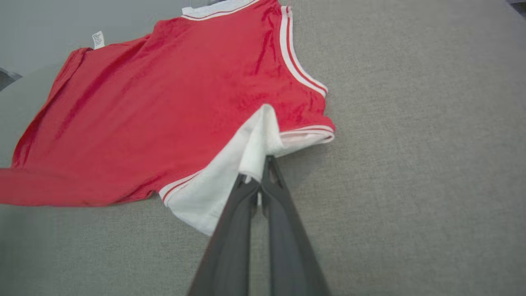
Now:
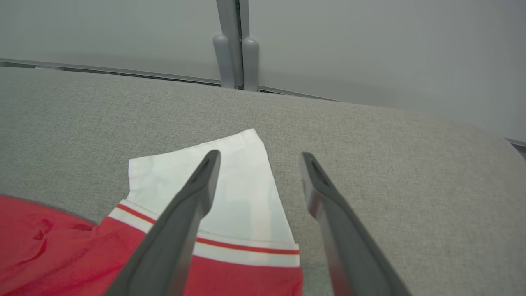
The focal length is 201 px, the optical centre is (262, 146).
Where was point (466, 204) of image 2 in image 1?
out of view
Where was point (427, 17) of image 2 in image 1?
out of view
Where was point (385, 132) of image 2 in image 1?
out of view
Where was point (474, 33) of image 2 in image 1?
out of view
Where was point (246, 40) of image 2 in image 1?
out of view
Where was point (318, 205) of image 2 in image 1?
on the gripper
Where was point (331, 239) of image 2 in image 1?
on the gripper
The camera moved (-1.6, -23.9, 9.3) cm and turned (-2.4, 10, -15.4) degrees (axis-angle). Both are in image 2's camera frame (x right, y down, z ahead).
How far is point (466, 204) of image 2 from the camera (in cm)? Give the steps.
In image 1: out of view, so can't triangulate
Estimated depth ≈ 19.4 cm
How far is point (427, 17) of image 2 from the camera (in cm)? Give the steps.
In image 1: out of view, so can't triangulate
Estimated depth ≈ 34.1 cm
